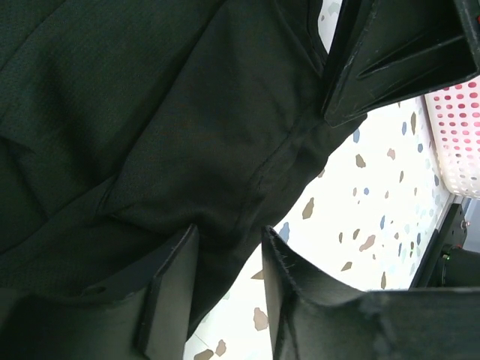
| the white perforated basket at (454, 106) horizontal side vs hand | right |
